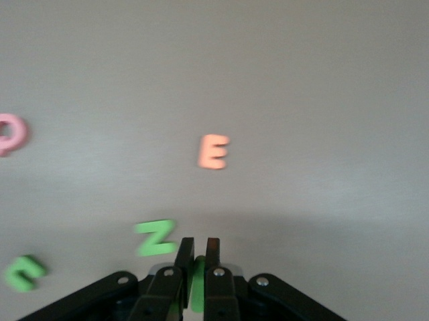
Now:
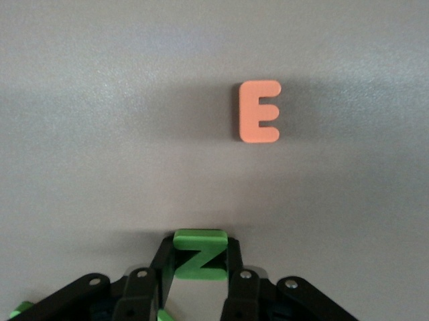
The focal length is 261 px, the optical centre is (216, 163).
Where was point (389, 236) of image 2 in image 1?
[312, 242]
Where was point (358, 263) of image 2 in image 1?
[293, 259]
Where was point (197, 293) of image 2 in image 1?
hidden
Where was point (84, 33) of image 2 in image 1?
[152, 95]
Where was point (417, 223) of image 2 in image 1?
[329, 235]
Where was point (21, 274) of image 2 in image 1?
[61, 232]
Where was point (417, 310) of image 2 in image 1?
[332, 304]
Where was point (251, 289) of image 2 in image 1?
on the gripper
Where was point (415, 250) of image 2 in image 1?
[329, 255]
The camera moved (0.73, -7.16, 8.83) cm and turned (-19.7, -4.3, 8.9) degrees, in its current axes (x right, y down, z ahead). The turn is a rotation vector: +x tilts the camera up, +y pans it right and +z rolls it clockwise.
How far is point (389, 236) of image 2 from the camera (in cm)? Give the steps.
Match in image 1: (312, 242)
Lens distortion: small
With the camera's turn undone = (312, 242) rotated by (19.7, 4.3, -8.9) degrees = (336, 134)
Parallax in y = 134 - 236 = -102 px
Pixels from centre = 134 - 163 = -29 px
Depth = (focal length × move down - pixels from centre × move ahead) / parallax = (261 × (-7.16) - (-29) × 8.83) / (-102) = (-1868.76 - (-256.07)) / (-102) = -1612.69 / (-102) = 15.8 cm
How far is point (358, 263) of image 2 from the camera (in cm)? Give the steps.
Match in image 1: (293, 259)
Lens distortion: small
With the camera's turn undone = (293, 259) rotated by (19.7, 4.3, -8.9) degrees = (317, 153)
Parallax in y = 153 - 263 = -110 px
Pixels from centre = 153 - 163 = -10 px
Depth = (focal length × move down - pixels from centre × move ahead) / parallax = (261 × (-7.16) - (-10) × 8.83) / (-110) = (-1868.76 - (-88.3)) / (-110) = -1780.46 / (-110) = 16.2 cm
